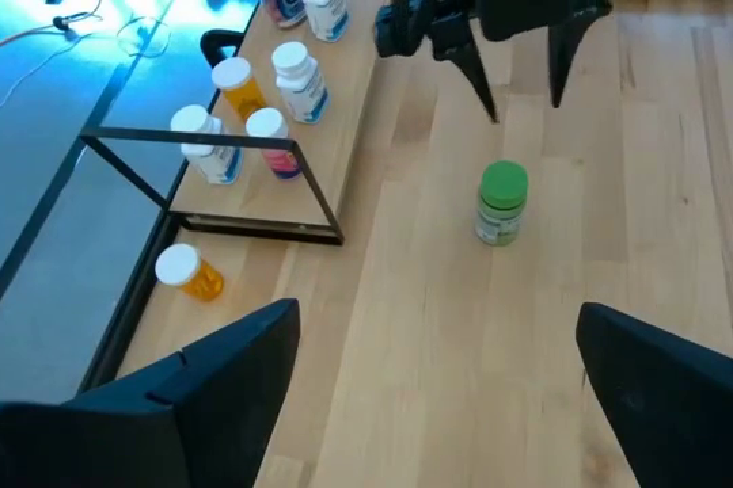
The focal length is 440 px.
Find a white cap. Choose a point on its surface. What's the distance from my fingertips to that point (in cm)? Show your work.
Where the fingertips would meet: pixel (440, 324), depth: about 11.0 cm
White cap: pixel (177, 265), depth: about 44.5 cm
Forward = object depth - fingertip depth = 44.5 - 11.0 = 33.5 cm
Right of the fingertips: about -23.7 cm
Down from the fingertips: about -0.2 cm
Straight-line distance = sqrt(forward^2 + right^2 + down^2) = sqrt(33.5^2 + (-23.7)^2 + (-0.2)^2) = 41.0 cm
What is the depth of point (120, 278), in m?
1.46
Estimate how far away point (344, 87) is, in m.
0.56
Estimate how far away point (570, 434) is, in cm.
39.7
